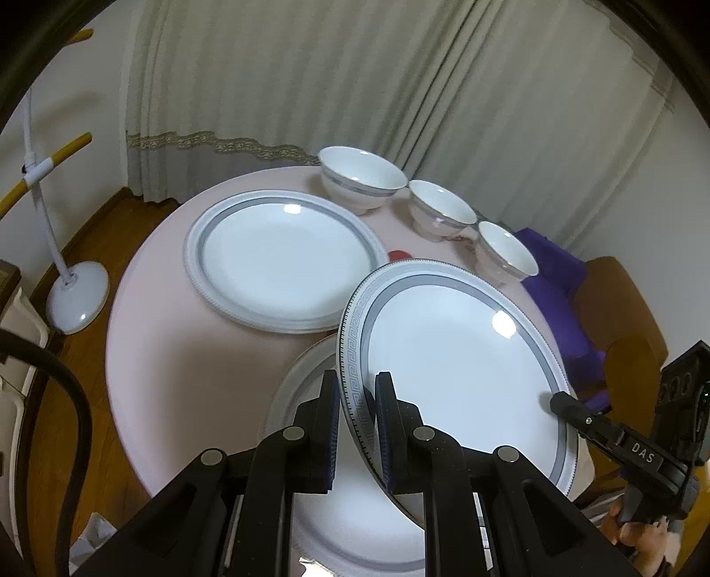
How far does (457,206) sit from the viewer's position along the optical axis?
419 millimetres

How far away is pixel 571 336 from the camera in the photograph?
0.933 meters

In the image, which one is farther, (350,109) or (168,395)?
(350,109)

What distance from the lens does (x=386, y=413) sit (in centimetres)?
8.9

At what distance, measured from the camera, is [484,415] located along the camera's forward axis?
162 mm

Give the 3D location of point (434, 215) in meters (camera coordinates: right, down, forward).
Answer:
(0.114, -0.122, 0.354)

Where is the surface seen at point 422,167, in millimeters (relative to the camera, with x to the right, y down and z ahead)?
(333, -644, 1143)

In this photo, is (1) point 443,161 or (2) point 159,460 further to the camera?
(1) point 443,161

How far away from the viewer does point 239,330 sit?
245 mm

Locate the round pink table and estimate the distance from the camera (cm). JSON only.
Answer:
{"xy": [155, 333], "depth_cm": 22.1}

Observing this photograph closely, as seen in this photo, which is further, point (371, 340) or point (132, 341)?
point (132, 341)

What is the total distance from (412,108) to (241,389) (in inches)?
46.25

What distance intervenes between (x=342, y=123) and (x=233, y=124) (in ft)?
1.713

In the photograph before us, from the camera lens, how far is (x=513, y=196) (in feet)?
3.891

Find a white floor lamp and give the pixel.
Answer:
(67, 289)

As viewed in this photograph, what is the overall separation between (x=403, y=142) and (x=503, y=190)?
0.583 metres

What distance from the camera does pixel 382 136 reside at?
1.069 meters

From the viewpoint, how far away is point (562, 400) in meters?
0.153

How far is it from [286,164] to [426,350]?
4.238 ft
